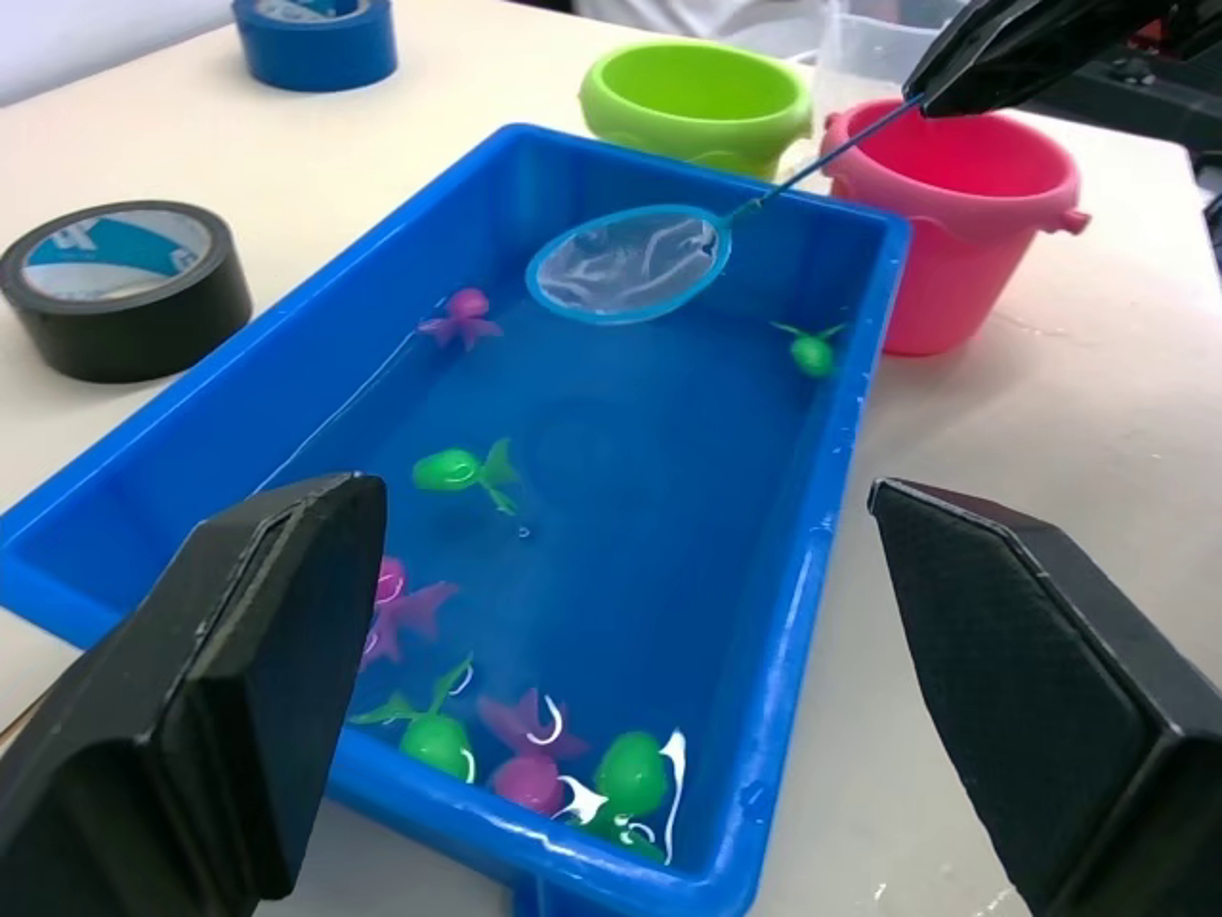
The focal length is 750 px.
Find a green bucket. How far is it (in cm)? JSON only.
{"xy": [718, 106], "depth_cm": 43.4}
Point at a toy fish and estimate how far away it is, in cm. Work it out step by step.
Location: (451, 469)
Edge pixels: (413, 472), (518, 478)
Size in the image = √((518 − 413)² + (478 − 472)²) = 105 px
Physical size ≈ 4.1 cm
Distance = focal length × physical size / size in the image = 750 × 4.1 / 105 = 29.3 cm
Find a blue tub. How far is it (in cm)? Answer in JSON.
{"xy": [646, 593], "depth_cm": 26.2}
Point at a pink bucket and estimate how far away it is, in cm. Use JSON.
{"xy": [974, 205], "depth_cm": 31.0}
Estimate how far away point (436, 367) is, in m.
0.33
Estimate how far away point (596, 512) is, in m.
0.29
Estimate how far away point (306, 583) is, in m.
0.07
